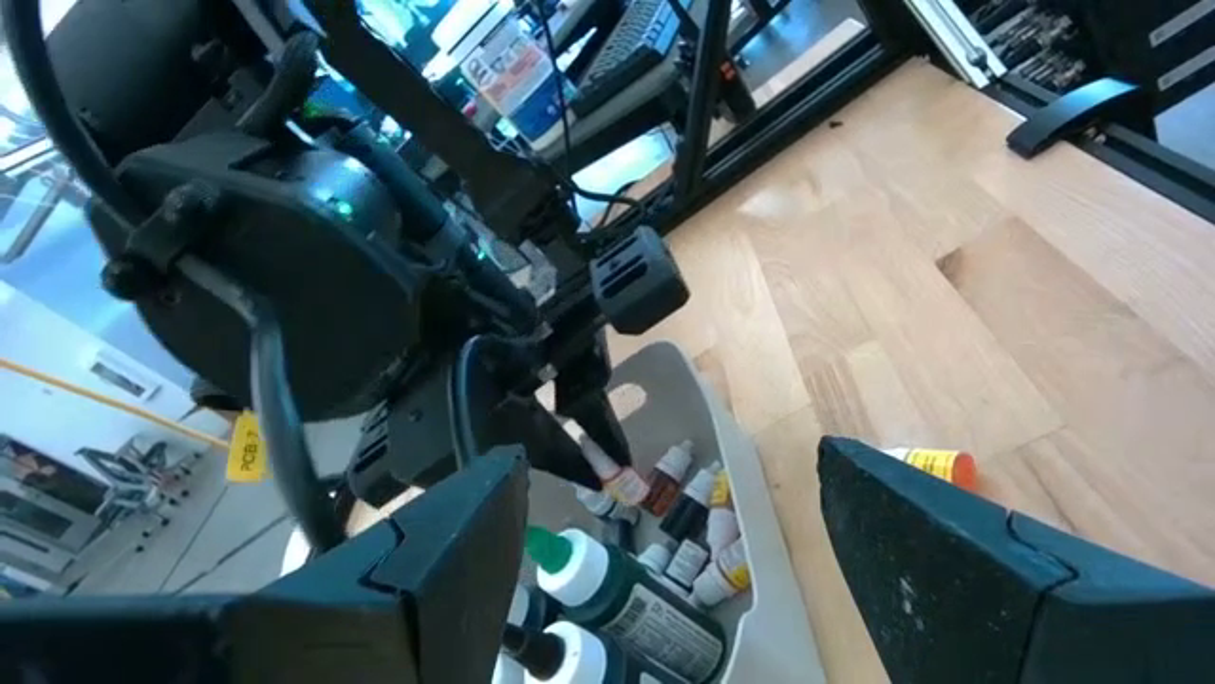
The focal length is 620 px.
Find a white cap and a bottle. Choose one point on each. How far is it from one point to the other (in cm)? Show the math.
White cap: at (572, 586), depth ≈ 23.6 cm
Bottle: at (665, 481), depth ≈ 35.3 cm
Gap in the image plane ≈ 4.8 cm
Depth gap = 35.3 - 23.6 = 11.7 cm
Distance = sqrt(gap in the image plane^2 + depth gap^2) = sqrt(4.8^2 + 11.7^2) = 12.6 cm
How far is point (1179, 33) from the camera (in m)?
0.484
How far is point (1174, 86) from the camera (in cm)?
50.5
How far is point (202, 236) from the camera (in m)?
0.142
